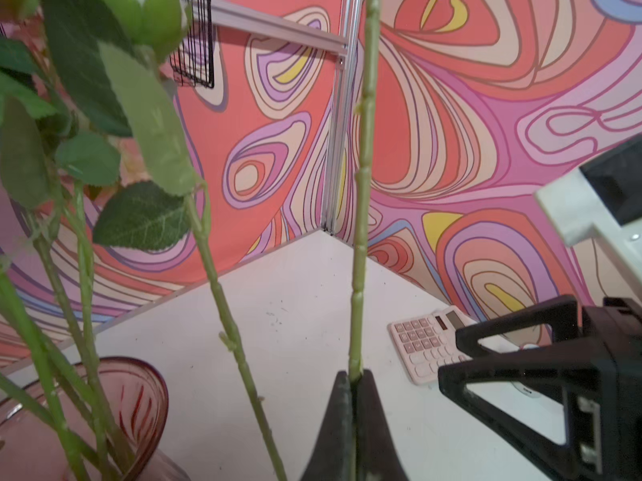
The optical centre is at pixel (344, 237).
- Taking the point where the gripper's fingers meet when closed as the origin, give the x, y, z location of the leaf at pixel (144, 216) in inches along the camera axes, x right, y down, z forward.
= (-3.3, -2.3, 0.6)
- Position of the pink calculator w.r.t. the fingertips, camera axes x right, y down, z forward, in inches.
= (5.5, 4.9, 16.0)
